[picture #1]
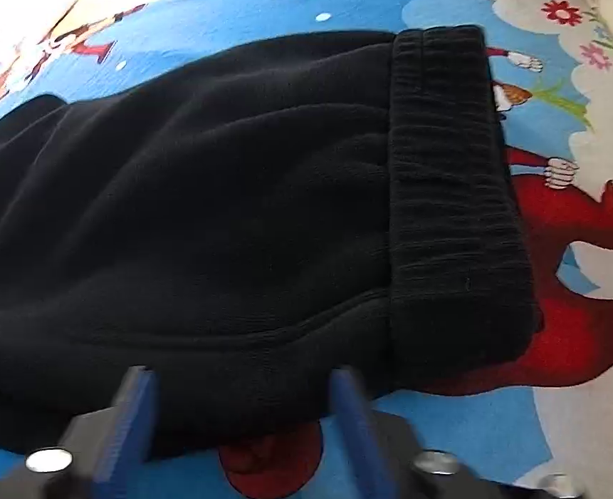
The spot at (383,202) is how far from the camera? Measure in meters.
0.174 meters
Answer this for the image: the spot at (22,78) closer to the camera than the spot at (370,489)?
No
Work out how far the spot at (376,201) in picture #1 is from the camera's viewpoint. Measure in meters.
0.175 meters
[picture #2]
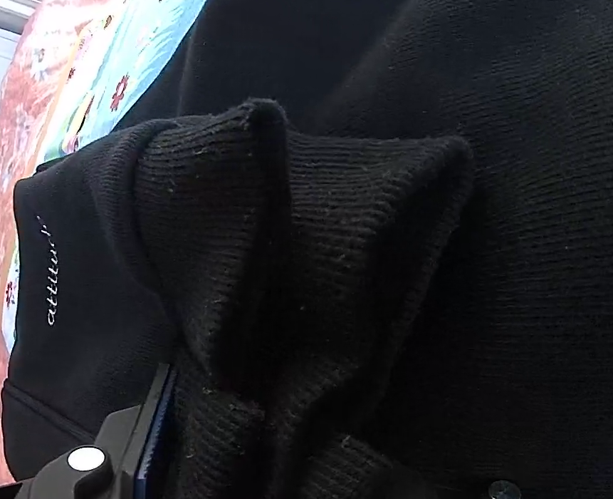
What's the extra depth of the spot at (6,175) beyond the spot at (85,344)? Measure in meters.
0.849 meters
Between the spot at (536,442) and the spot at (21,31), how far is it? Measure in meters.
2.473 meters
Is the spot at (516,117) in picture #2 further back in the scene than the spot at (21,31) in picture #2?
No
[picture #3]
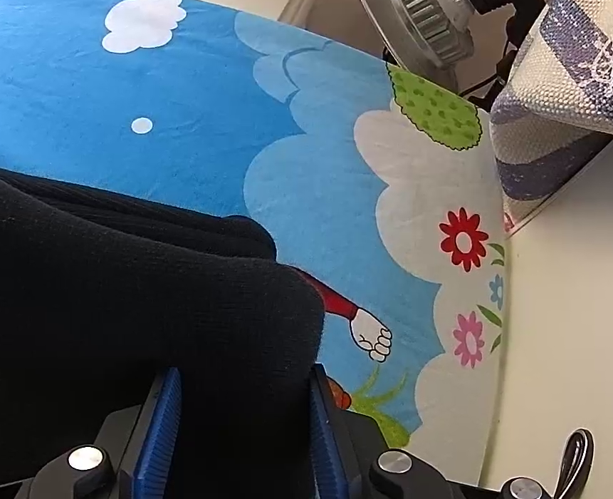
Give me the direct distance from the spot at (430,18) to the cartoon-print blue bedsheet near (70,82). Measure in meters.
0.314 meters
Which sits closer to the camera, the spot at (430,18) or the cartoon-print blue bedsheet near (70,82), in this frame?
The cartoon-print blue bedsheet near (70,82)
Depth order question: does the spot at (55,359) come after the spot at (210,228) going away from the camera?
No
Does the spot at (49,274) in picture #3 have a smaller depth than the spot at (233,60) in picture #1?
Yes
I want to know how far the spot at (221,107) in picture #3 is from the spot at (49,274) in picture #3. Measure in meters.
0.179 meters
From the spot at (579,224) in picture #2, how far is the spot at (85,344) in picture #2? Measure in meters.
0.203 meters
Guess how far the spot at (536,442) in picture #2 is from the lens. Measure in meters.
0.073 meters
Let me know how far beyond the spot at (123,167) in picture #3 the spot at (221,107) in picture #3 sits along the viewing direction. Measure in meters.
0.035 meters
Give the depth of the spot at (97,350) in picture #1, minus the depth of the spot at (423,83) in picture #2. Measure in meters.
0.077 meters
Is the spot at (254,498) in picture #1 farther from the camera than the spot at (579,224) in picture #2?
Yes
